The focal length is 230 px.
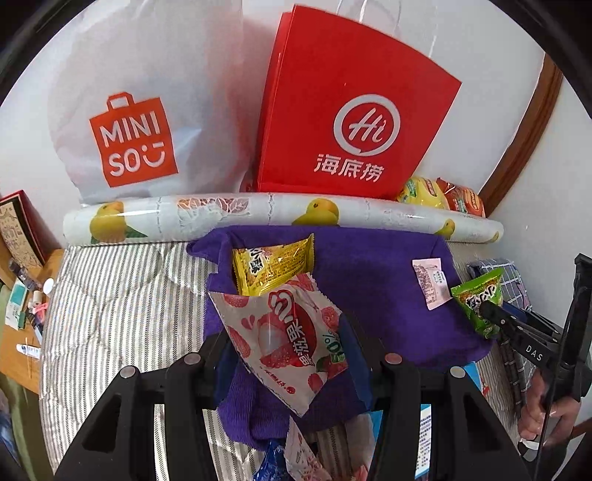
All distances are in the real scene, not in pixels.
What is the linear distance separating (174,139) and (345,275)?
245 mm

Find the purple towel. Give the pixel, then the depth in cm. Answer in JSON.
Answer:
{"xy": [370, 274], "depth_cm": 28.7}

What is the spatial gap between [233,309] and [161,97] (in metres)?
0.183

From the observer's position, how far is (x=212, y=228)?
9.17 inches

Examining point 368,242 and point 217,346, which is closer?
point 217,346

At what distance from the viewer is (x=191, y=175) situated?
0.212 meters

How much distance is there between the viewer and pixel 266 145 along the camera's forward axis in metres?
0.233

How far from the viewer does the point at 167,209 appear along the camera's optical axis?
0.686ft

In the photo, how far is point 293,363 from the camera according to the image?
0.103 m

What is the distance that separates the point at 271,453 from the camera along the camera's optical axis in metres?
0.127

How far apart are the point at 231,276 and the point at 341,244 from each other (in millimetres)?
146

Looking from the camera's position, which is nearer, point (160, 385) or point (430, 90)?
point (160, 385)

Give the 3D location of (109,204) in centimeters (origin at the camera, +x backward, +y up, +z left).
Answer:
(-19.1, 6.0, 20.8)

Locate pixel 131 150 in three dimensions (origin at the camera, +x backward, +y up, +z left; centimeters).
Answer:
(-16.6, 10.7, 16.0)

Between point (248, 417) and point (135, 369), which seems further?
point (248, 417)

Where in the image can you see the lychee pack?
(285, 340)

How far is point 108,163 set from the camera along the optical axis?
165mm

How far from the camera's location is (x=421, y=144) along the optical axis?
0.246m

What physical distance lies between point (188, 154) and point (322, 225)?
170mm
